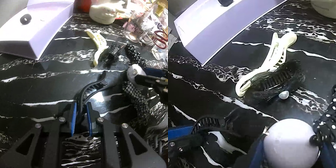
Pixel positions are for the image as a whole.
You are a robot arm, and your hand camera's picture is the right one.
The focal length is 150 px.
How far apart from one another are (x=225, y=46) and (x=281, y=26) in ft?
0.360

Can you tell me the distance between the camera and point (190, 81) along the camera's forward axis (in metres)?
0.273

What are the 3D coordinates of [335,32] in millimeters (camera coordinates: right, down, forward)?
(122, -85, 191)

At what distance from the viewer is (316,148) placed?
9.6 centimetres

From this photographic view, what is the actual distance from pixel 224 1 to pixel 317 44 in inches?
11.62

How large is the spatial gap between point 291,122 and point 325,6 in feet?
0.583

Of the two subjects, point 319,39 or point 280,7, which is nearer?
point 319,39

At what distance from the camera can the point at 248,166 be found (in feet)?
0.273

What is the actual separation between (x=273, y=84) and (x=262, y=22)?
161mm

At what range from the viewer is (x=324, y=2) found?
6.56 inches

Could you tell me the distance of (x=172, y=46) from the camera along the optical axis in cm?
42.0

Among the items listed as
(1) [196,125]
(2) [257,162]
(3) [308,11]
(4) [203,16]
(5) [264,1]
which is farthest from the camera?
(4) [203,16]

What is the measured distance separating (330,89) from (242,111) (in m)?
0.113

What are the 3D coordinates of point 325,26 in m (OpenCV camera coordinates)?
(0.111, -0.098, 0.205)

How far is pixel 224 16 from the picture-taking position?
0.778 feet

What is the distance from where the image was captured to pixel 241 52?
0.246 metres

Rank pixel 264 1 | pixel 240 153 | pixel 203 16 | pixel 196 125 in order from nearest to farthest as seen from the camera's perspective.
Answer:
pixel 240 153 → pixel 196 125 → pixel 264 1 → pixel 203 16

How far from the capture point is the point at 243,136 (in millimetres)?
170

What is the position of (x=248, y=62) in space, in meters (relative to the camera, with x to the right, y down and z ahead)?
(-0.007, -0.033, 0.227)

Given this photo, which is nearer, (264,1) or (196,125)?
(196,125)

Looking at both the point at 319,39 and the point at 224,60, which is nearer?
the point at 319,39

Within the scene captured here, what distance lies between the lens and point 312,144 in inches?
3.82

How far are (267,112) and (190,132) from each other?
0.114 meters
